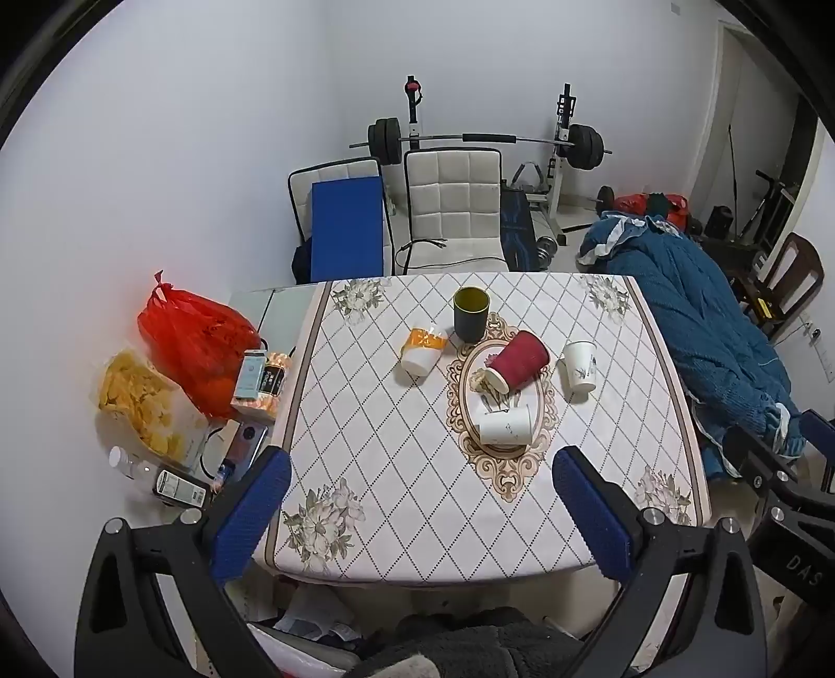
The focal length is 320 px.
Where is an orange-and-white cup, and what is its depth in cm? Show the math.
Pixel: (421, 349)
Opposite edges: (410, 373), (434, 325)
Apparent size = sqrt((434 - 410)**2 + (373 - 325)**2) = 54 px
Physical size ~ 10.6 cm
Distance = focal length * physical size / apparent size = 320 * 10.6 / 54 = 62.8 cm
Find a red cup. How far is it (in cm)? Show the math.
Pixel: (523, 356)
Opposite edges: (493, 387), (540, 340)
Apparent size = sqrt((540 - 493)**2 + (387 - 340)**2) = 66 px
Physical size ~ 12.6 cm
Distance = focal length * physical size / apparent size = 320 * 12.6 / 66 = 61.1 cm
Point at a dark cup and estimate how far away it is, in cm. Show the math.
Pixel: (470, 302)
Opposite edges: (471, 287), (471, 343)
Apparent size = 343 - 287 = 56 px
Physical size ~ 11.9 cm
Distance = focal length * physical size / apparent size = 320 * 11.9 / 56 = 68.0 cm
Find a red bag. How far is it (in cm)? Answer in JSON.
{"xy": [198, 340], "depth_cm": 55.1}
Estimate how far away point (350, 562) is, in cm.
44.8
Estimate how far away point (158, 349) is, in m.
0.508
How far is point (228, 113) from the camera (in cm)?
64.5
